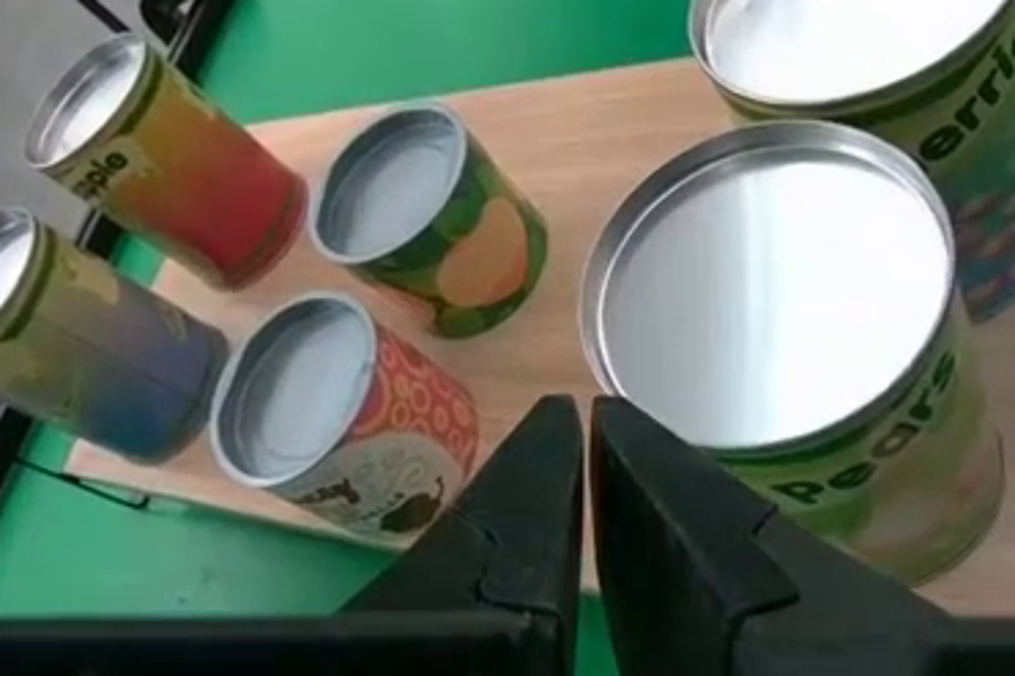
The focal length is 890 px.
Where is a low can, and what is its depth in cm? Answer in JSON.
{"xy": [36, 327], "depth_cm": 31.0}
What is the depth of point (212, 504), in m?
0.34
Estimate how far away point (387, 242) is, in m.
0.29
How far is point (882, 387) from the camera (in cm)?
14.0
